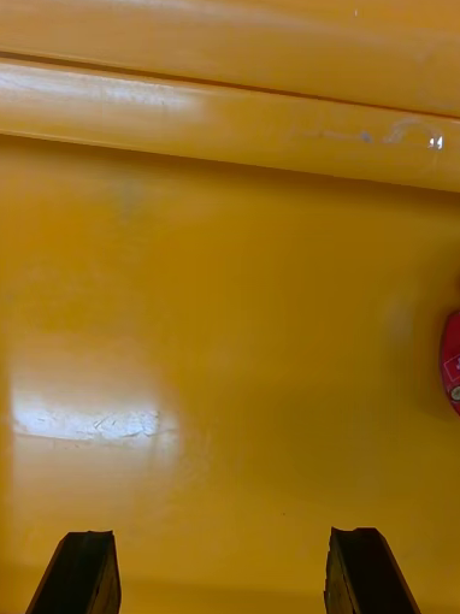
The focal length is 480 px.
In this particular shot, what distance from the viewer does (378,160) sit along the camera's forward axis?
10.7 centimetres

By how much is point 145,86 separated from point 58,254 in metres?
0.097

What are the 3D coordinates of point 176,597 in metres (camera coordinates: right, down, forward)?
(-0.030, 0.164, 0.260)

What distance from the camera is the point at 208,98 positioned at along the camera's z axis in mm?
103

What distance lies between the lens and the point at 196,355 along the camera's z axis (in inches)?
7.81

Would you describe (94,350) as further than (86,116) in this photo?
Yes

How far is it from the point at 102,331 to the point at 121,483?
82mm

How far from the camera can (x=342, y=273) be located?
0.184m

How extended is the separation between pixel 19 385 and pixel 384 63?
184 mm

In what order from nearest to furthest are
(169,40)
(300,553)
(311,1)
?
1. (169,40)
2. (311,1)
3. (300,553)

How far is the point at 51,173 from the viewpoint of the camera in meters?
0.169

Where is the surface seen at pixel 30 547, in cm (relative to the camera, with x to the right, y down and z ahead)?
(-10.6, 12.8, 24.4)

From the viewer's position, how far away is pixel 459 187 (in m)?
0.110

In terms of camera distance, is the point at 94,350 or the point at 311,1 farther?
the point at 94,350

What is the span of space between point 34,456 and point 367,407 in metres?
0.157

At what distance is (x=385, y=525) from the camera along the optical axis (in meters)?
0.237

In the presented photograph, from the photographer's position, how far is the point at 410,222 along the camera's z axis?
0.577ft

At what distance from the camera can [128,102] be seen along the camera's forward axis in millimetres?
103

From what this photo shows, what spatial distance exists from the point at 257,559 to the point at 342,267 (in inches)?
6.51

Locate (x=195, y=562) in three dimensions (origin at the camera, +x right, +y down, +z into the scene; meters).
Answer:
(-0.018, 0.138, 0.249)

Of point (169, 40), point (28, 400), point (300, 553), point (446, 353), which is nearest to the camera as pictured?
point (169, 40)

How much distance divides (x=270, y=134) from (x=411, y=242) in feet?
0.313
